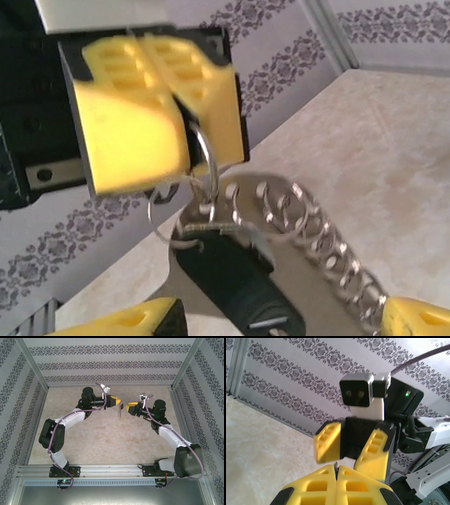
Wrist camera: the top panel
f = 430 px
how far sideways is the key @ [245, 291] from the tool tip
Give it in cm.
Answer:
left 1.0 centimeters
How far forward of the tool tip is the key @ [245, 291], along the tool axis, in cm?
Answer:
2.5 centimeters
